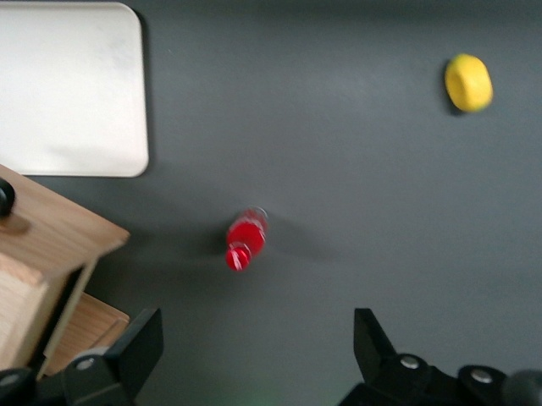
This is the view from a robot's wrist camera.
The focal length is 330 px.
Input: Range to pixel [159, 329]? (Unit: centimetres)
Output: Measured from the camera, pixel [159, 329] is 13.9 cm away.
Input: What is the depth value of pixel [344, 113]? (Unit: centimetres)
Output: In camera coordinates, pixel [344, 113] has a depth of 53.0 cm.
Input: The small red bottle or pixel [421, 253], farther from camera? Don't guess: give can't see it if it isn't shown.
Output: Of the small red bottle and pixel [421, 253], the more distant from the viewpoint is pixel [421, 253].
